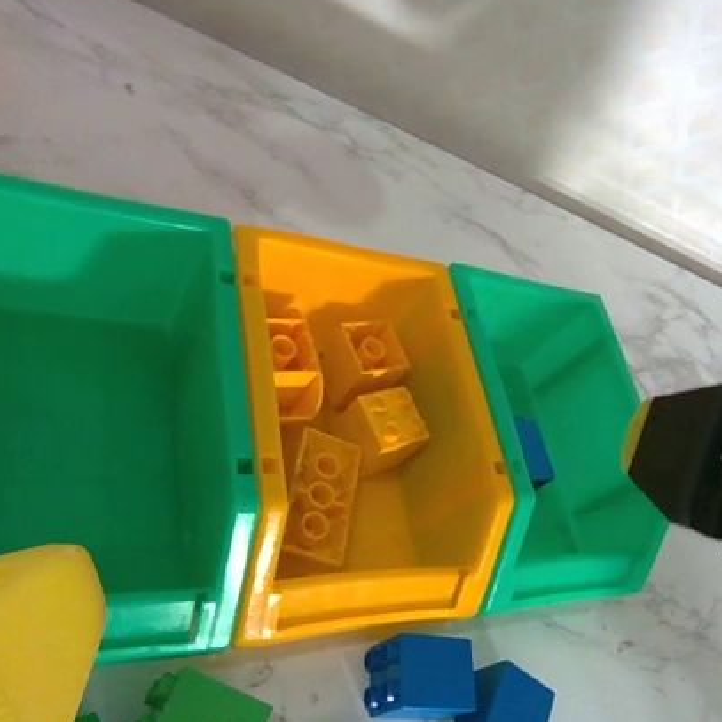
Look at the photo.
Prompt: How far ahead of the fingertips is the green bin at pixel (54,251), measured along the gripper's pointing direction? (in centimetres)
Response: 20.9 centimeters

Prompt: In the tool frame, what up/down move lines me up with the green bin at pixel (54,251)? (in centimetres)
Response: 2.7 centimeters down

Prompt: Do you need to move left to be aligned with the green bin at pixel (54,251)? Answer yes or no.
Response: yes

